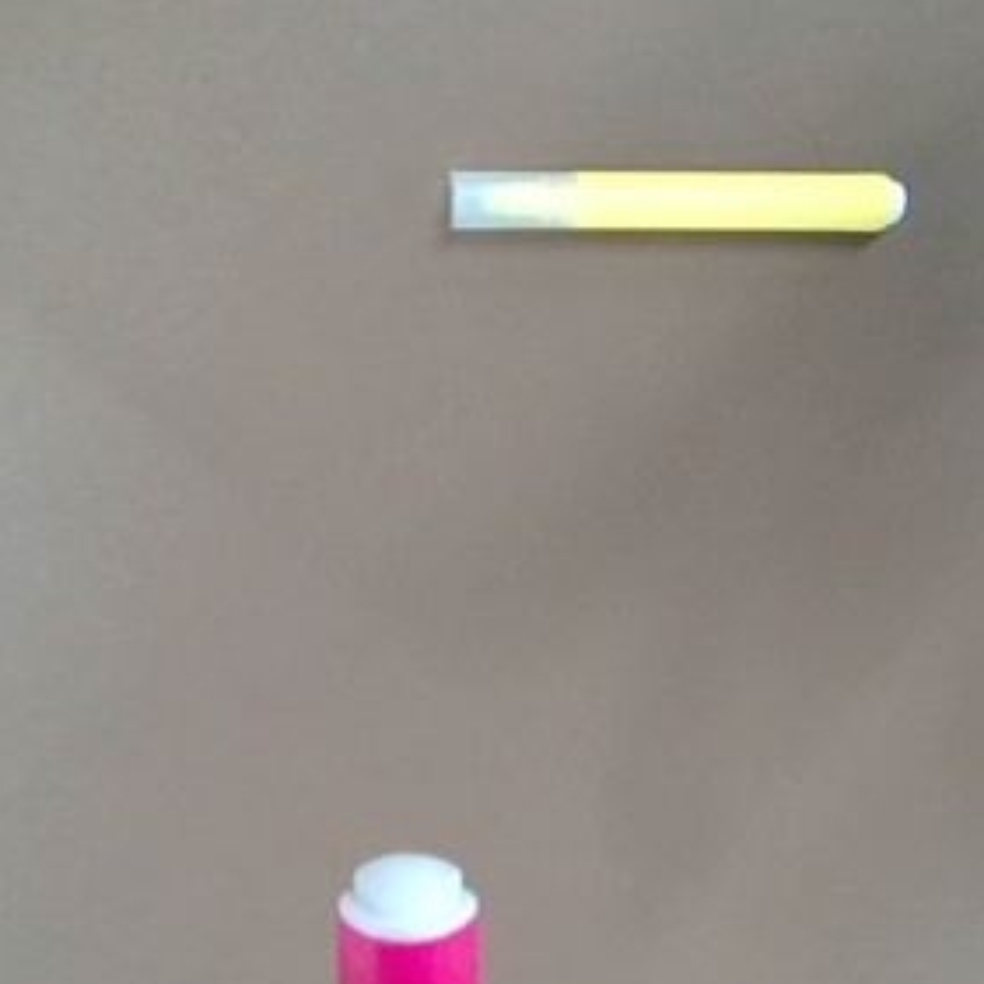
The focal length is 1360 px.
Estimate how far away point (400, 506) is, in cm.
39.9
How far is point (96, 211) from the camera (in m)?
0.37
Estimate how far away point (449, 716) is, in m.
0.42
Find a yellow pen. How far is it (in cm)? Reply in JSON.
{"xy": [810, 204], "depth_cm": 38.8}
